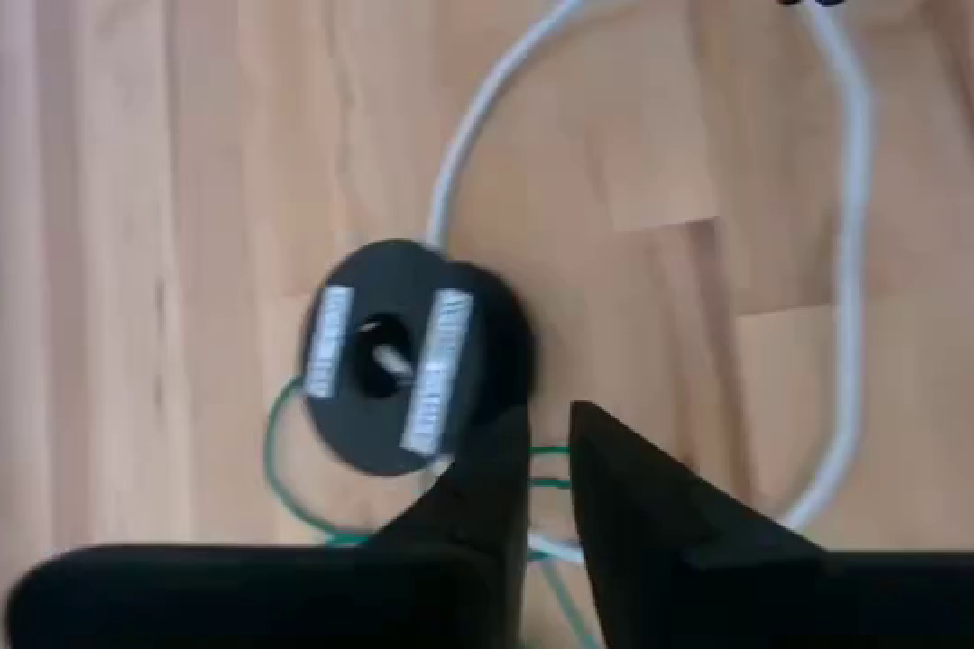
<question>how to center the jaws on the black spool? left or right, up or down, how much
In m, please.</question>
<answer>left by 0.041 meters, up by 0.009 meters</answer>
<question>How far to go forward till I'm level with the black spool? In m, please.</question>
<answer>about 0.063 meters</answer>
